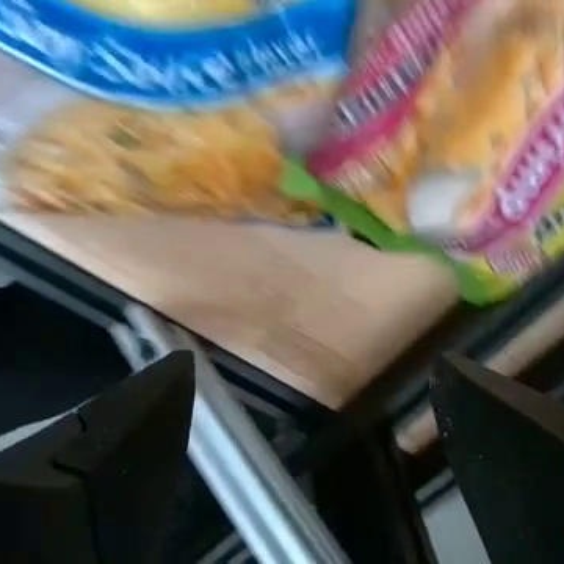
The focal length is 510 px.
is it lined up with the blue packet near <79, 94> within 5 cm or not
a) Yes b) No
b
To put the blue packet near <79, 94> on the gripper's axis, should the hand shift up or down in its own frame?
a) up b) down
a
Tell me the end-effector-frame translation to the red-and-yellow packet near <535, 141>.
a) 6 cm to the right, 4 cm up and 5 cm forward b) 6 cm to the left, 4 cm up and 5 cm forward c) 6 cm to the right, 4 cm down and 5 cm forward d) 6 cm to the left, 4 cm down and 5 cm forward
a
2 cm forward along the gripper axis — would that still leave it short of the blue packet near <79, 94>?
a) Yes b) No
a
